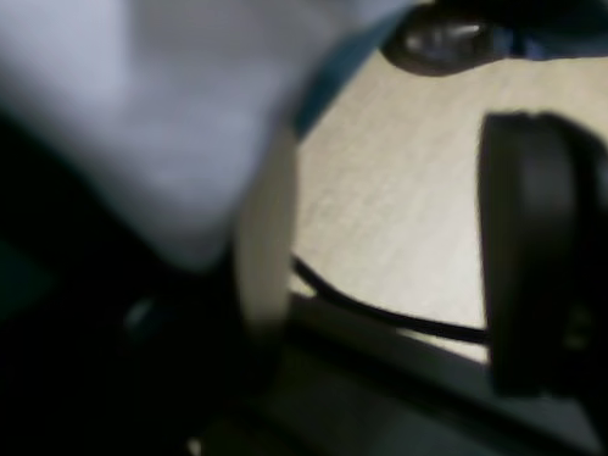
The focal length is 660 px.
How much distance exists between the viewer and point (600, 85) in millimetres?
1143

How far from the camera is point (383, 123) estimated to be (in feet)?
3.028

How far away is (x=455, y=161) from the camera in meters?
1.000

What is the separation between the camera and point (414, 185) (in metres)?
0.970

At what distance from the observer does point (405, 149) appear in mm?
950

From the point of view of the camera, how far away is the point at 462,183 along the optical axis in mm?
1014

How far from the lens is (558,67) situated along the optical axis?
3.535 feet

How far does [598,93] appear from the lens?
3.762 ft

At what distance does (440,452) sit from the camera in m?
0.146
